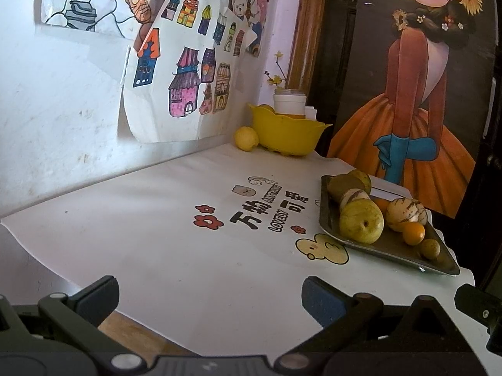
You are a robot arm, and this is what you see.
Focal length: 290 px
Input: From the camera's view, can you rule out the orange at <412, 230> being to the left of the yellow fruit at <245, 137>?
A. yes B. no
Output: A
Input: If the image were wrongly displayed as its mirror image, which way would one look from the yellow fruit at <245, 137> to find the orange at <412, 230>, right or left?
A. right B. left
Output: B
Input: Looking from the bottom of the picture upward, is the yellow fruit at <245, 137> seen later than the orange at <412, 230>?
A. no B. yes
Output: B
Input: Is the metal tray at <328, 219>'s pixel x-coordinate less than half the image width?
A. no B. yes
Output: A
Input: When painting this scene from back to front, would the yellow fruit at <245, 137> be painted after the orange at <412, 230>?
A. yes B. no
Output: B
